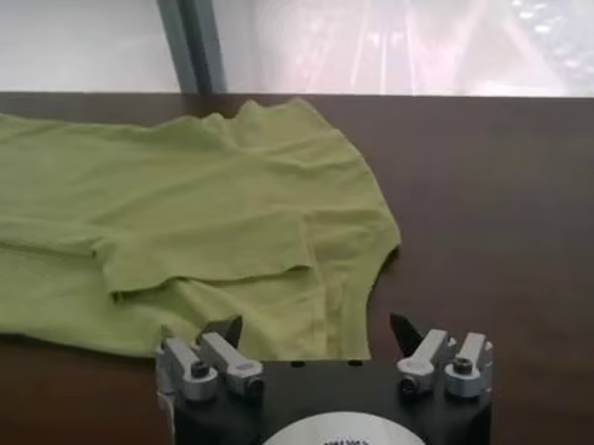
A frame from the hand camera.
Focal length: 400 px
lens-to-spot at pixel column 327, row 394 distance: 14.3 centimetres.
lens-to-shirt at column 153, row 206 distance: 41.6 centimetres.
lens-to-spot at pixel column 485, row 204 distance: 38.1 centimetres.
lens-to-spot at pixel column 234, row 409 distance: 13.8 centimetres.
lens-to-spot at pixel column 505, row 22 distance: 63.7 centimetres.
